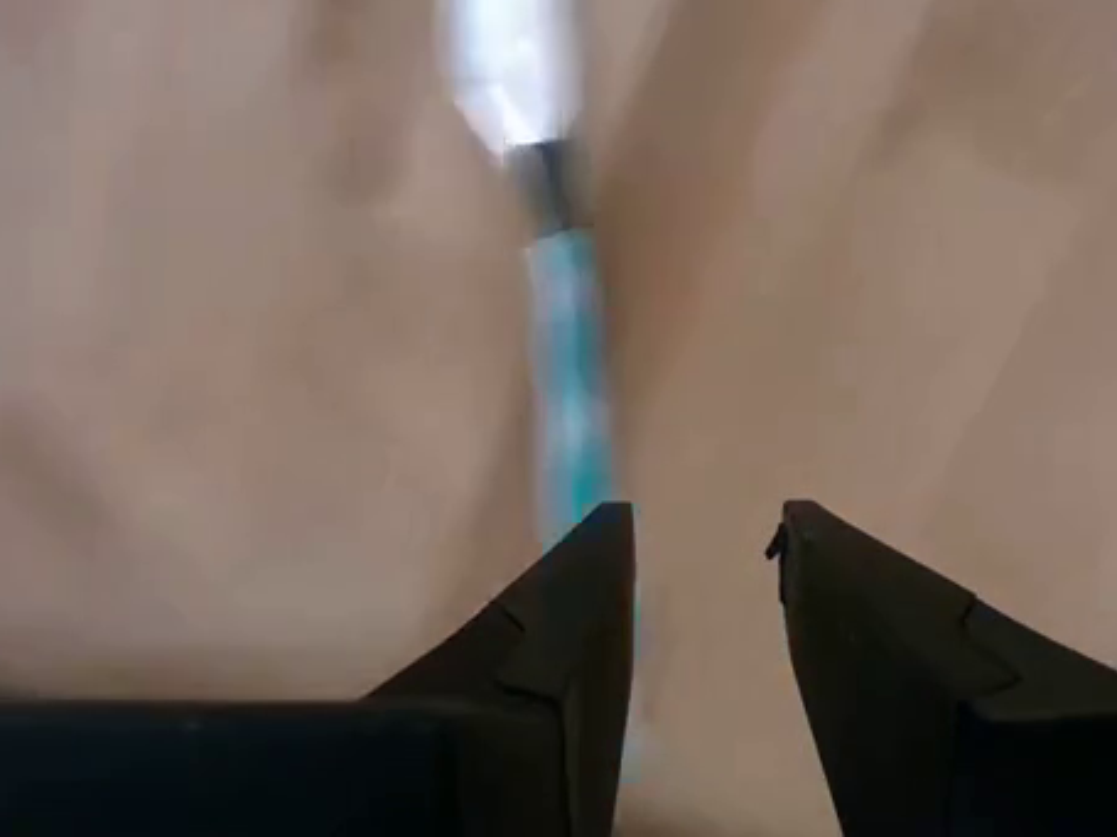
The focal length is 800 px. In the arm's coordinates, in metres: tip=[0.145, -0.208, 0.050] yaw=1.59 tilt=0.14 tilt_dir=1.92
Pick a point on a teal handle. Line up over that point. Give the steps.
Teal handle: pixel (568, 384)
Where the gripper would land: (643, 416)
Error right in the image ≈ -0.015 m
Error up in the image ≈ 0.007 m
Image right, in the arm's axes = (cos(yaw), sin(yaw)) = (cos(1.59), sin(1.59)) = (-0.019, 1.000)
Image up, in the arm's axes = (-sin(yaw), cos(yaw)) = (-1.000, -0.019)
Move = error right * image right + error up * image up = -0.015 * (-0.019, 1.000) + 0.007 * (-1.000, -0.019) = (-0.007, -0.015) m
New position = tip + move = (0.145, -0.208) + (-0.007, -0.015) = (0.138, -0.223) m
Distance to move = sqrt((-0.007)^2 + (-0.015)^2) = 0.017 m
Lined up before the move (within 0.02 m)? 0.017 < 0.02, so yes
